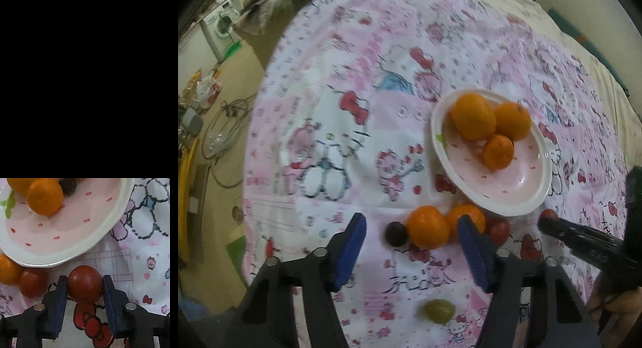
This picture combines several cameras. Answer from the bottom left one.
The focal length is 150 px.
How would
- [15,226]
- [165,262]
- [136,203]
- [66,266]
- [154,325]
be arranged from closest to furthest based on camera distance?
[154,325] → [165,262] → [136,203] → [66,266] → [15,226]

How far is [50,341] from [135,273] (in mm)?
120

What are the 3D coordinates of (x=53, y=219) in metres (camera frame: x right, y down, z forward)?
(-0.039, -0.053, 0.170)

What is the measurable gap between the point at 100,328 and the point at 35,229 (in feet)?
0.462

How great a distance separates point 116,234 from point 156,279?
0.055 meters

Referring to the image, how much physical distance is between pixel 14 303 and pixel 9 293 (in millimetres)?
17

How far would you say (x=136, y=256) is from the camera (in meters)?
0.121

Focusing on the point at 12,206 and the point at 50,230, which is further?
the point at 12,206

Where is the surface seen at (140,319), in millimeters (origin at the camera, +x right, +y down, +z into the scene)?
(29, 31, 70)

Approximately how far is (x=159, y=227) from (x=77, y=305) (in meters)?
0.111

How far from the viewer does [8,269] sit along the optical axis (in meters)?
0.156

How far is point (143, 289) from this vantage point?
0.377 ft

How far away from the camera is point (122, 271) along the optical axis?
130 mm

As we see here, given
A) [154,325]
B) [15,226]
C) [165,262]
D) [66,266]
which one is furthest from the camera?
[15,226]

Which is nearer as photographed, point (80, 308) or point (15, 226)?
point (80, 308)

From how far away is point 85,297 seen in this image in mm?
108

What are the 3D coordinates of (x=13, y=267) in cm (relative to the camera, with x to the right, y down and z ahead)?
(-8.4, 0.7, 15.8)

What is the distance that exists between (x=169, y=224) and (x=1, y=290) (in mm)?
231

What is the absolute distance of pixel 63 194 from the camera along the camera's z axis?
0.551ft

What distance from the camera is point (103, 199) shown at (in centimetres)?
14.6

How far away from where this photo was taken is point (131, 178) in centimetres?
11.3

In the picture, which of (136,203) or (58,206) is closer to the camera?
(136,203)

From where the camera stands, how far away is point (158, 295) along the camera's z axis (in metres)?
0.111
